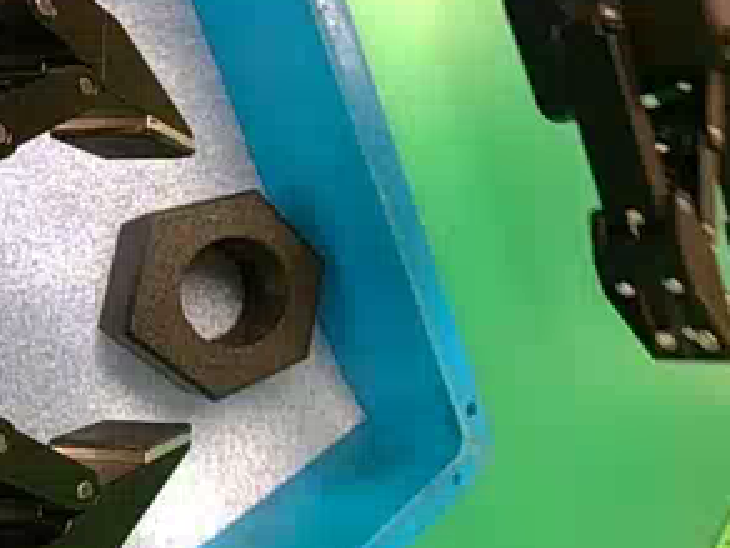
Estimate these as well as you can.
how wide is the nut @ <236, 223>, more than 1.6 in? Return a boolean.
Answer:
true
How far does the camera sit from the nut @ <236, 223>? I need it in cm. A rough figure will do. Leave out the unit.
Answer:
25
